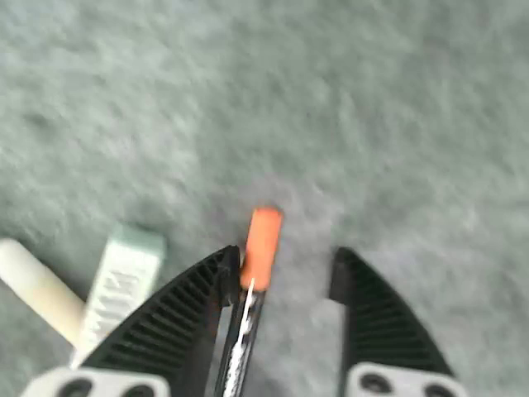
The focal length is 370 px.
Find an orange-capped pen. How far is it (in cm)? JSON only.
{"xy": [263, 243], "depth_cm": 11.9}
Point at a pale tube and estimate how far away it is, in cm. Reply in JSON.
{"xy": [41, 289], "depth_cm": 12.4}
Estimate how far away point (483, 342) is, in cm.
14.5
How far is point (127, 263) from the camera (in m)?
0.110
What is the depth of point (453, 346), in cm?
14.6
